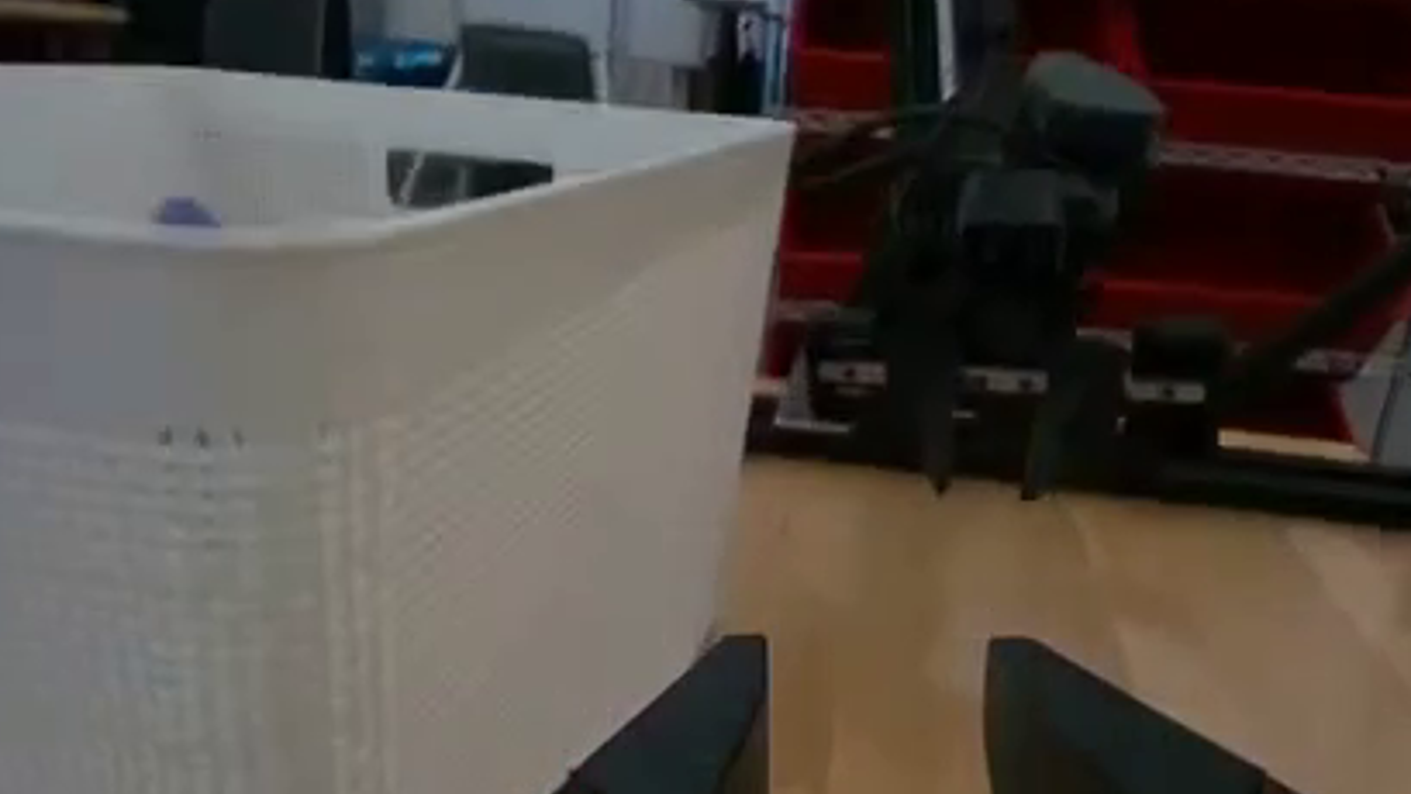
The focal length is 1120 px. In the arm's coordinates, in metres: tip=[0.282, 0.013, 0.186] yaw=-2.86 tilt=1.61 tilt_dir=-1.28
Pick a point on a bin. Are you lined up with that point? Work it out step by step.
Bin: at (201, 523)
Where the gripper would land if lowered vertically: below the image
Gap right in the image ~ -0.087 m
Gap up in the image ~ 0.040 m
Image right, in the arm's axes = (cos(yaw), sin(yaw)) = (cos(-2.86), sin(-2.86)) = (-0.961, -0.278)
Image up, in the arm's axes = (-sin(yaw), cos(yaw)) = (0.278, -0.961)
Move = gap right * image right + gap up * image up = -0.087 * (-0.961, -0.278) + 0.040 * (0.278, -0.961) = (0.095, -0.014) m
New position = tip + move = (0.282, 0.013) + (0.095, -0.014) = (0.377, -0.001) m
Distance to move = sqrt(0.095**2 + (-0.014)**2) = 0.096 m
Lined up (within 0.02 m)? 0.096 >= 0.02, so no
